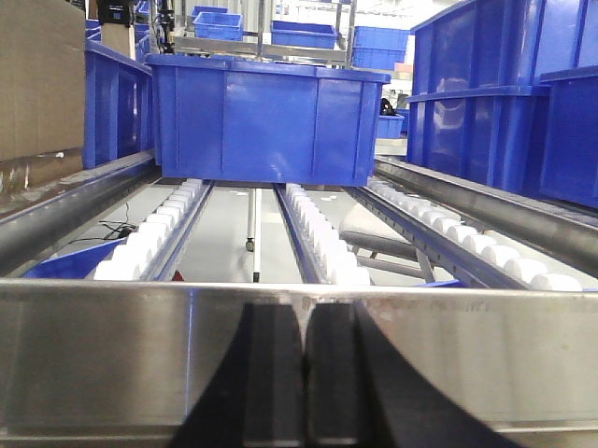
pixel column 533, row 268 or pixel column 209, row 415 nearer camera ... pixel column 209, row 415
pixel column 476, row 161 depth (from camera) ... 76.3 centimeters
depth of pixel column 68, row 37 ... 45.3 centimeters
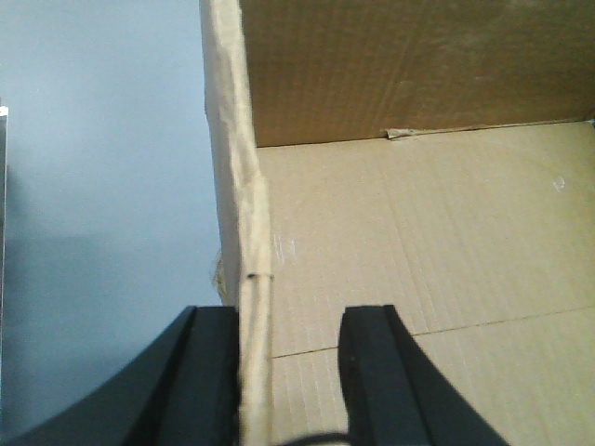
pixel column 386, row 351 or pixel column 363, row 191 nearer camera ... pixel column 386, row 351
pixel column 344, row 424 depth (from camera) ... 26.8 centimeters
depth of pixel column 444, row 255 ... 31.5 centimeters
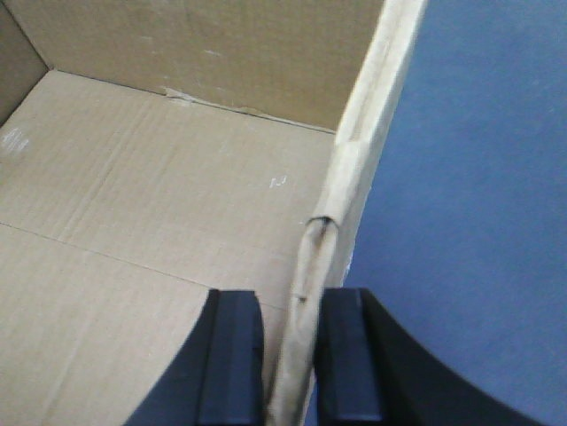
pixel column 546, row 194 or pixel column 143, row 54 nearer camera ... pixel column 143, row 54
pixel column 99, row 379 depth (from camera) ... 26.8 centimeters
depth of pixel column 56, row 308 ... 29.0 centimeters
